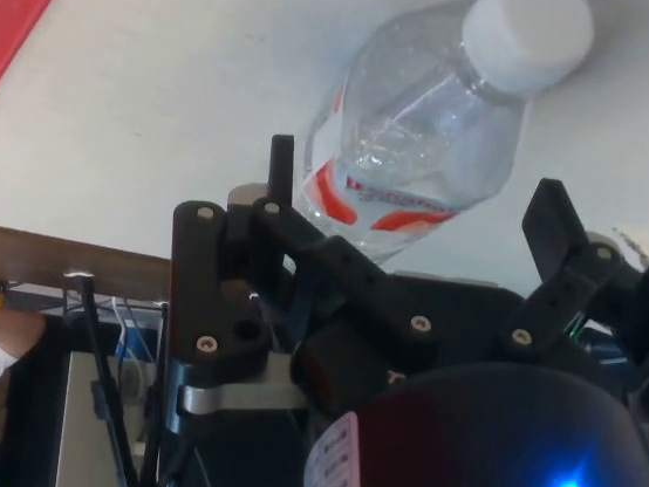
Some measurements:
Seen from the camera, the surface at <16, 432> lies at a depth of 322cm.
Measured from the camera, the surface at <306, 63> is 28cm away.
Of the surface at <213, 127> and the surface at <61, 28>, the camera is farther from the surface at <213, 127>.
From where the picture was taken, the surface at <533, 162> is about 36cm away.
By my estimate, the surface at <572, 129> is 32cm from the camera.
The z-distance from the camera to the surface at <229, 122> is 34cm.
